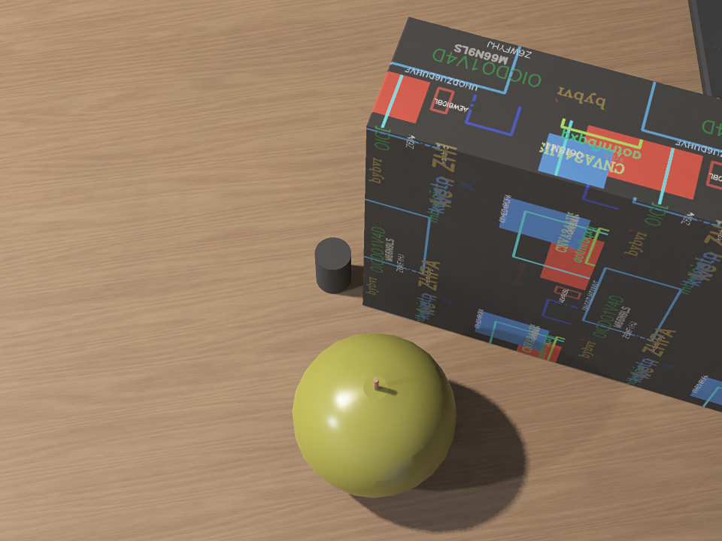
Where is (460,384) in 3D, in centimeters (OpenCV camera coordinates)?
(5.1, 5.8, 60.9)

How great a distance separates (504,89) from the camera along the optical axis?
0.48m

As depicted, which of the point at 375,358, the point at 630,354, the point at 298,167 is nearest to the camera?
the point at 375,358

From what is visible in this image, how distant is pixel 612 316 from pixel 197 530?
0.22 meters

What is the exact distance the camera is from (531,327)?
1.925 feet

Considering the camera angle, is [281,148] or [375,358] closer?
[375,358]

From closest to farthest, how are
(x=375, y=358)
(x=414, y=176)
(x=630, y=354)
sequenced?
(x=414, y=176) → (x=375, y=358) → (x=630, y=354)

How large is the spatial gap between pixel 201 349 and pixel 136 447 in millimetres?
61

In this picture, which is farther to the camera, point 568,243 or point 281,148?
point 281,148

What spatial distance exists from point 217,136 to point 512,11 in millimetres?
195

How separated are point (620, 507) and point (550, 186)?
0.632ft

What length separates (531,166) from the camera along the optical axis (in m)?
0.47

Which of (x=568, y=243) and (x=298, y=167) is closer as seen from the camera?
(x=568, y=243)

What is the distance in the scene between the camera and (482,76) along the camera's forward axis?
0.48m

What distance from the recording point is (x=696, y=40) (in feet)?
2.30

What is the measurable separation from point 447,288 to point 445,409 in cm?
6.5

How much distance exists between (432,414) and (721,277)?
140 mm

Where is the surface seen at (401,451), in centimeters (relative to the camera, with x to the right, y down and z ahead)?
(1.8, 8.1, 53.0)

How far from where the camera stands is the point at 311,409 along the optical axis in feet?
1.77

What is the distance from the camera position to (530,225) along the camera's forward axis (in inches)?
19.77

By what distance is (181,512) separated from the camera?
57.8cm

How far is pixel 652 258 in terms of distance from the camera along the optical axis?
0.49m

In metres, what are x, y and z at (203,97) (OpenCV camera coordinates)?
(-0.091, -0.100, 0.687)
